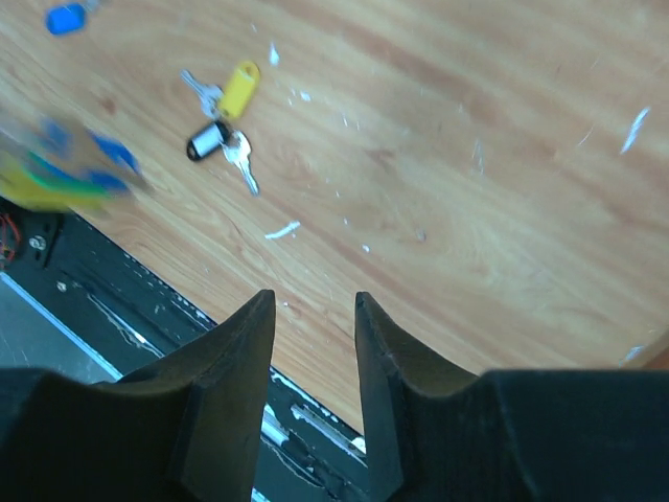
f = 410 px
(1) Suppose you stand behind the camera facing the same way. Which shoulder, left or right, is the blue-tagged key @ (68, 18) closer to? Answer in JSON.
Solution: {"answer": "left"}
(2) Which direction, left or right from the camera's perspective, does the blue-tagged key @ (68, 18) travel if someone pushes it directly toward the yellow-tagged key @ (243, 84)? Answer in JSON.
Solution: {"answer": "right"}
